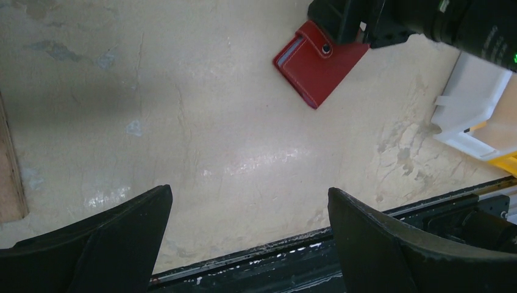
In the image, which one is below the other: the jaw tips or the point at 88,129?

the jaw tips

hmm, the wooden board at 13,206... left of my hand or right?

left

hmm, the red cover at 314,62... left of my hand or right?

right

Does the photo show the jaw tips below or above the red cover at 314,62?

below

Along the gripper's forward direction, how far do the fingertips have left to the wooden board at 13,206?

4.3 centimetres

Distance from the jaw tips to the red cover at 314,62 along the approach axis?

18.9 centimetres

